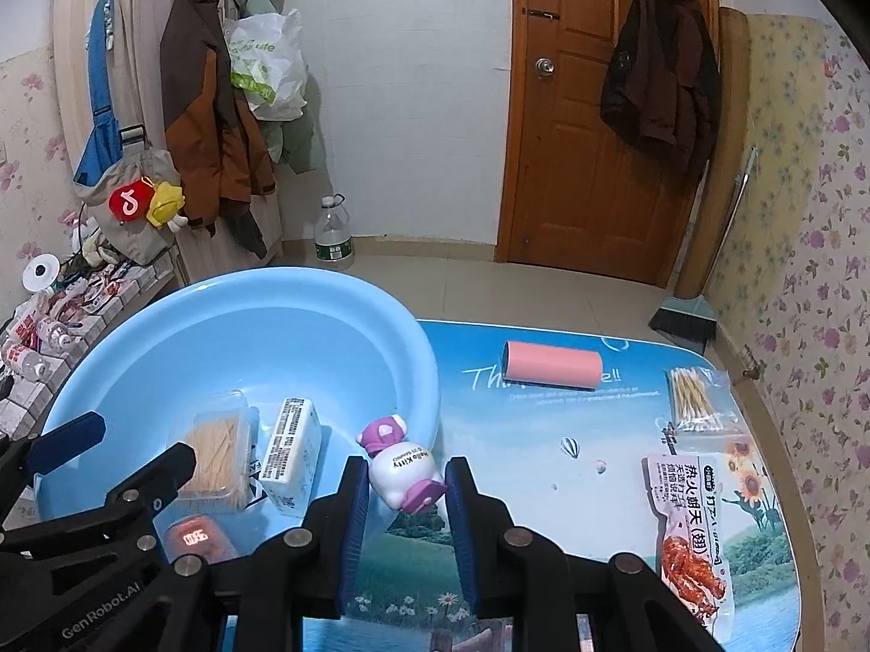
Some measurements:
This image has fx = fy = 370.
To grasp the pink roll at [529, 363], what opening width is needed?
0.032 m
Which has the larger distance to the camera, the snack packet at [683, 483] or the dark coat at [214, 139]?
the dark coat
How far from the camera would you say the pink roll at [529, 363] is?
0.292 m
